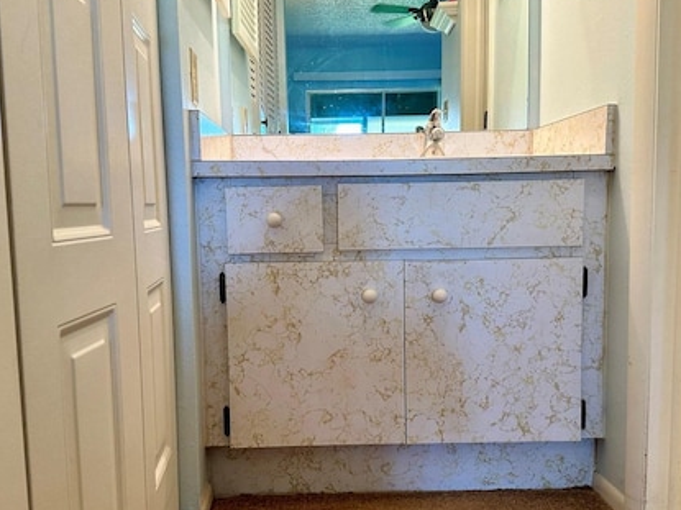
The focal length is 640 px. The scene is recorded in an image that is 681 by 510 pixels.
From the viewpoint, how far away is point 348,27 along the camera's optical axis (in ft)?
6.68

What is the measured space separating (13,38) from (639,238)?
1204 mm

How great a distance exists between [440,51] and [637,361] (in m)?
1.18

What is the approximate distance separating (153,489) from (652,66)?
1.27 m

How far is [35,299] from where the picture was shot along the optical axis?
0.69 metres

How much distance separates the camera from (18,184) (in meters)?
0.66

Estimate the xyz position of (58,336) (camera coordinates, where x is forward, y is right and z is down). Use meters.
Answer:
(0.74, -0.33, 0.10)

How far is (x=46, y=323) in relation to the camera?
0.71 metres

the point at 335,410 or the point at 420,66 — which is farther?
the point at 420,66

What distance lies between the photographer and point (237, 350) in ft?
4.93

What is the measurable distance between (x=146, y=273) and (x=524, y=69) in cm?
140

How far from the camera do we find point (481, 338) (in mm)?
1508

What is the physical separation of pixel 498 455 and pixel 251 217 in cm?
87

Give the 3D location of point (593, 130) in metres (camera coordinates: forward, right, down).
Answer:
(1.53, 0.61, -0.30)

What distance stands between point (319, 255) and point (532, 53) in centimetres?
100

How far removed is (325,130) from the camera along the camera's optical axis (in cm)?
201

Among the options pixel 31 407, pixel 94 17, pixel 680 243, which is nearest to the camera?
pixel 31 407

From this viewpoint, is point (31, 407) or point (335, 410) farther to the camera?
point (335, 410)

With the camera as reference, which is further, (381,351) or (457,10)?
(457,10)

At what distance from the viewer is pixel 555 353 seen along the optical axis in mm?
1509

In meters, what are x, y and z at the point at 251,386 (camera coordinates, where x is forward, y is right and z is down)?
(1.50, -0.21, 0.31)

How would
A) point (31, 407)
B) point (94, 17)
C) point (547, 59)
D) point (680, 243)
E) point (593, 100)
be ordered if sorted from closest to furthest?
point (31, 407) → point (94, 17) → point (680, 243) → point (593, 100) → point (547, 59)

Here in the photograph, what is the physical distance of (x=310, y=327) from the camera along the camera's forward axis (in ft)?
4.91
